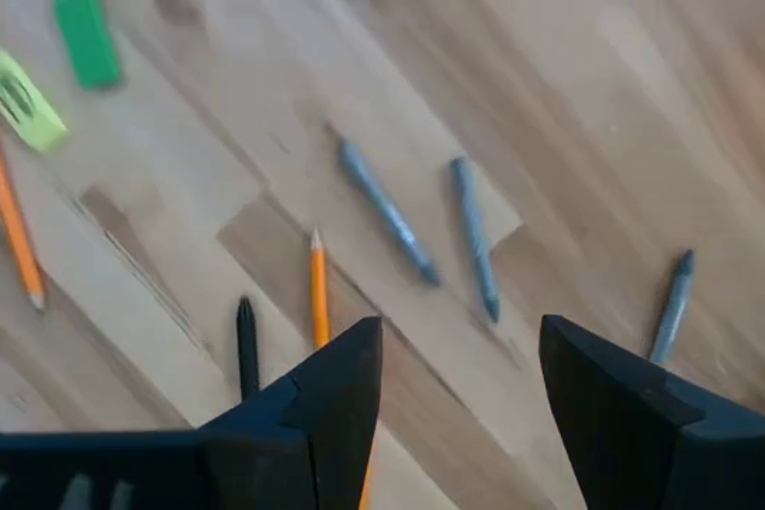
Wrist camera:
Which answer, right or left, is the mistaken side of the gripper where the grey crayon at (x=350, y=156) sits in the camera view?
right
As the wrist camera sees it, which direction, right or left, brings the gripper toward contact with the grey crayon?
left
